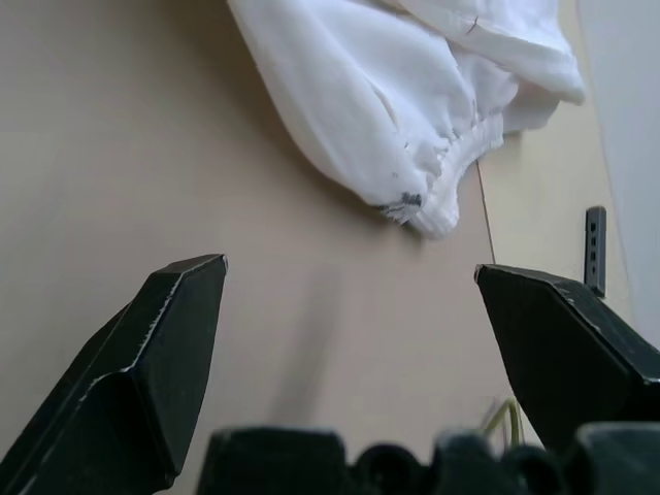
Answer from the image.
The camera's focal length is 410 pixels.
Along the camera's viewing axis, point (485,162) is 30.2 centimeters out.
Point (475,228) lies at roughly 28.3 centimeters from the camera.
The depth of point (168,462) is 6.4 centimeters.
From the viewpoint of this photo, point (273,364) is 14.7 centimeters away.
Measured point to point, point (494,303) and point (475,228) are 20.2 centimeters apart.
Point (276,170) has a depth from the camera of 16.6 centimeters.
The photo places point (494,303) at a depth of 9.3 centimeters.
